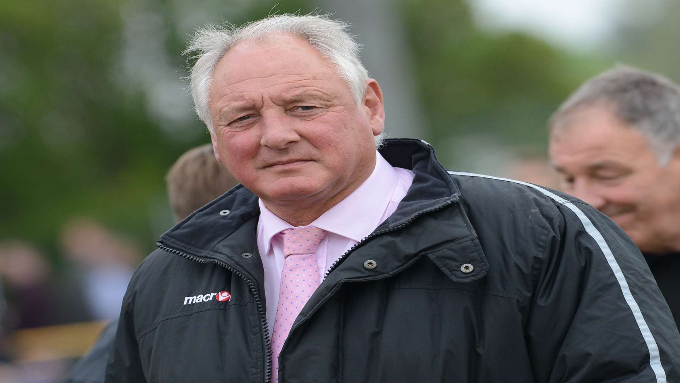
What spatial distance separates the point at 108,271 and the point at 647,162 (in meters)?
10.1

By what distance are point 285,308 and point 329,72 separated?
812mm

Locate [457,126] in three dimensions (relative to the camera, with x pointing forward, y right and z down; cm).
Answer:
(4650, 335, -186)

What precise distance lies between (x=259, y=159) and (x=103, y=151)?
31.4 meters

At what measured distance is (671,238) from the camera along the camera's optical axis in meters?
6.50

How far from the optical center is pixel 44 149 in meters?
34.6

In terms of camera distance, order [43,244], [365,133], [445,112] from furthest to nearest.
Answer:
[445,112], [43,244], [365,133]

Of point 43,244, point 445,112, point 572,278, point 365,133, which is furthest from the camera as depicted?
point 445,112

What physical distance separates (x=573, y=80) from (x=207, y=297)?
1854 inches

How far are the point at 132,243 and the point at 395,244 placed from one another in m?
23.5

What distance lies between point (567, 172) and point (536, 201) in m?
1.79

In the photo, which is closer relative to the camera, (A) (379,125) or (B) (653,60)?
(A) (379,125)

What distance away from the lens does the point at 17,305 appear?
18828 millimetres

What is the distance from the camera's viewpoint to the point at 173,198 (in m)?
7.98

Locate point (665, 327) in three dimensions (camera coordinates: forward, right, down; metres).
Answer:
(4.55, 0.91, 0.38)

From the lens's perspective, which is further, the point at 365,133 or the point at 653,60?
the point at 653,60

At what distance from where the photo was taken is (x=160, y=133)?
3559 cm

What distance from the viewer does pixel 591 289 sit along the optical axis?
4.58 meters

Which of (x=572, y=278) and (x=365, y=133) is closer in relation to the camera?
(x=572, y=278)

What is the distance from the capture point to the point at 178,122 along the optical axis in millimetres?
35594

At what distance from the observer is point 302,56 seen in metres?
5.43

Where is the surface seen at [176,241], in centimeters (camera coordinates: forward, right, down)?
(571, -57, 18)

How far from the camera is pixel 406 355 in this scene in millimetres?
4660
